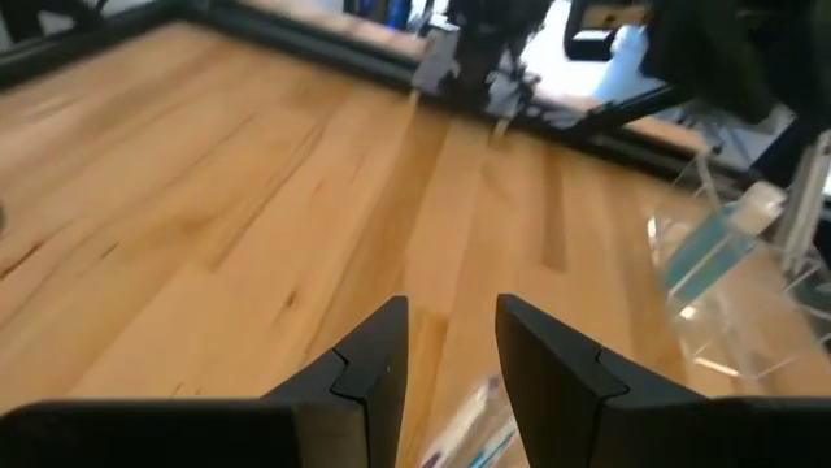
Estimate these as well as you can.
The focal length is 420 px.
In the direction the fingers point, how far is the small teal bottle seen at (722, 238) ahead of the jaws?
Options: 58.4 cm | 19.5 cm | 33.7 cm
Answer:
19.5 cm
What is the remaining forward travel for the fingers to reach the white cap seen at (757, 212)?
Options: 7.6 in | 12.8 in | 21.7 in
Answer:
7.6 in
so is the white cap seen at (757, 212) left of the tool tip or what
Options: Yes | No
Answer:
No
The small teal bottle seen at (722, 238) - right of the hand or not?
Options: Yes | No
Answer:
Yes
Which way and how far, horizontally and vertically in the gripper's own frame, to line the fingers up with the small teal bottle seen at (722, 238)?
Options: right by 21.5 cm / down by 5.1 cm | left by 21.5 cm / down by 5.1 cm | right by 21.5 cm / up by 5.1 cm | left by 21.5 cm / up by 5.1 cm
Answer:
right by 21.5 cm / down by 5.1 cm
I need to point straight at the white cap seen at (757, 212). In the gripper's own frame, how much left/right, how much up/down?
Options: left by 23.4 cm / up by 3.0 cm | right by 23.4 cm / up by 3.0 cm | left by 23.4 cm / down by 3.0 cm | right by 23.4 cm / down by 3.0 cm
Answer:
right by 23.4 cm / down by 3.0 cm
